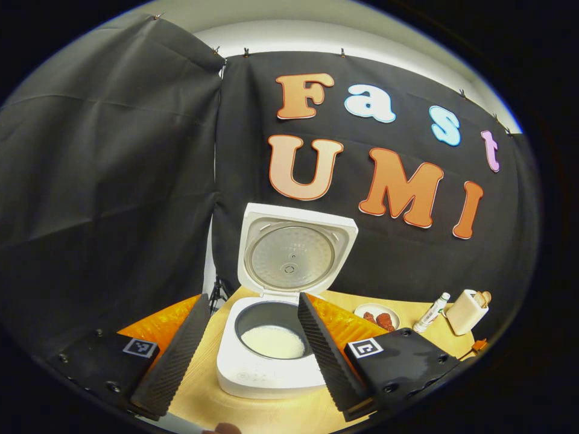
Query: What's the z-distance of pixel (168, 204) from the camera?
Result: Depth: 26.1in.
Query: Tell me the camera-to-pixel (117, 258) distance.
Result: The depth is 16.7in.
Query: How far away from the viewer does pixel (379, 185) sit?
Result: The depth is 29.1in.
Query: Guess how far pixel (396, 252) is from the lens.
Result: Close to 30.3in.
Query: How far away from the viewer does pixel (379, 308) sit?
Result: Around 25.1in.
